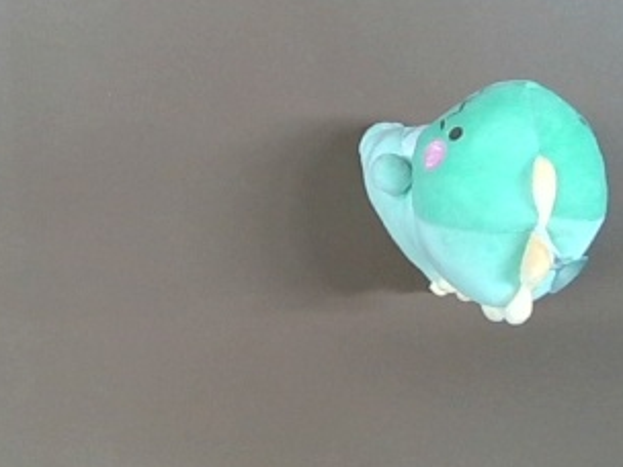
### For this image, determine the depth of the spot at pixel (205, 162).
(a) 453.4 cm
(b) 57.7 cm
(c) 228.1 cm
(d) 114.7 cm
b

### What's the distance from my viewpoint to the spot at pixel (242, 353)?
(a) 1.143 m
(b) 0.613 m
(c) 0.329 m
b

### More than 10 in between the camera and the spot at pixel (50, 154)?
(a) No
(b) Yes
b

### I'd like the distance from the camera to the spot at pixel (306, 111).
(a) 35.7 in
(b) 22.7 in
b

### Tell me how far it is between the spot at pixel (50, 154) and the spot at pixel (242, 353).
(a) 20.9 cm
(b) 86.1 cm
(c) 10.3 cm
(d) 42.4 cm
a

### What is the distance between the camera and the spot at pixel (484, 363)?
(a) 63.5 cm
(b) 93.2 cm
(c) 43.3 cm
a

